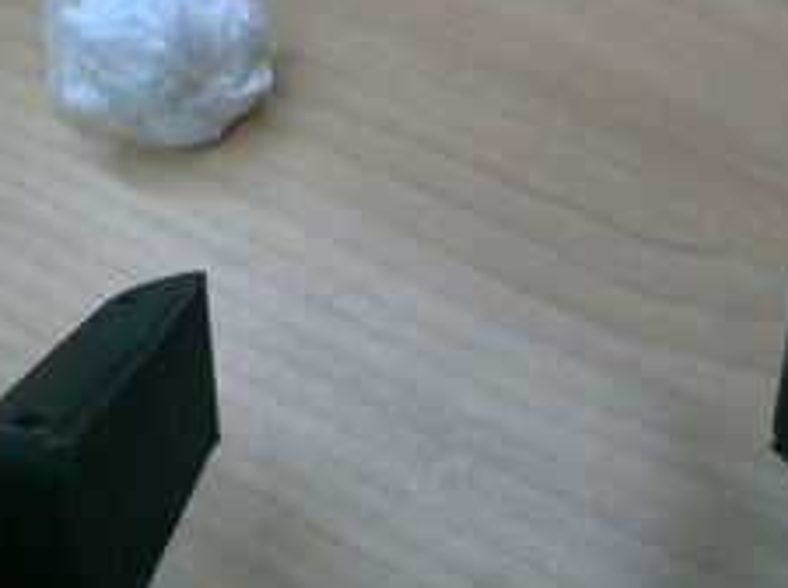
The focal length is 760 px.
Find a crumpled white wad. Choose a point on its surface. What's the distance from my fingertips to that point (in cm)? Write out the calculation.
Where the fingertips would meet: at (489, 309), depth ≈ 11.2 cm
Crumpled white wad: at (159, 36), depth ≈ 12.4 cm
Ahead = object depth - fingertip depth = 12.4 - 11.2 = 1.2 cm
Right of the fingertips ≈ -5.3 cm
Down from the fingertips ≈ -4.4 cm
Total distance = √(ahead² + right² + down²) = √(1.2² + (-5.3)² + (-4.4)²) = 7.0 cm
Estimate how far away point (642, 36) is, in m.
0.16
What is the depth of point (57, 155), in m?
0.15
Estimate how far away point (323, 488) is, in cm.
11.7
